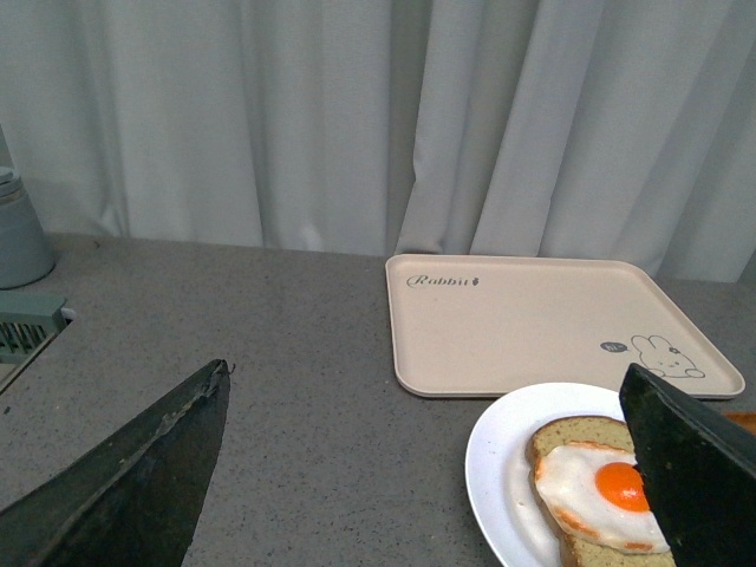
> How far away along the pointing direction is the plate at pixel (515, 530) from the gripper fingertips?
128 mm
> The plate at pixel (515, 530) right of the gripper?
yes
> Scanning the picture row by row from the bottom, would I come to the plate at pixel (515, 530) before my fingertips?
yes
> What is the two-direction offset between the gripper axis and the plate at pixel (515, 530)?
right: 90 mm, then down: 255 mm
